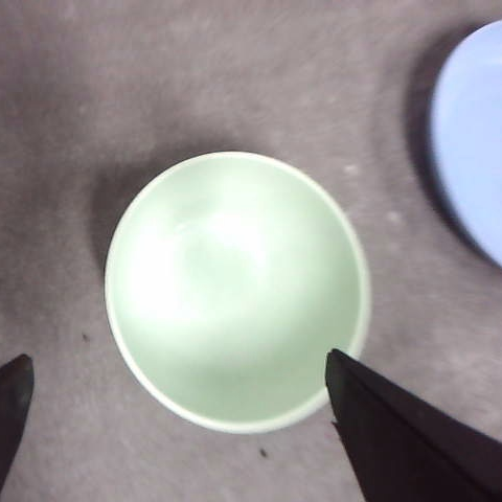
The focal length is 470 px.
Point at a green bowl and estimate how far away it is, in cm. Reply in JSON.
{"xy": [237, 274], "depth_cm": 28.7}
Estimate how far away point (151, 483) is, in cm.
26.7
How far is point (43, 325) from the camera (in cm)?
26.6
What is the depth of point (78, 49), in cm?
29.2
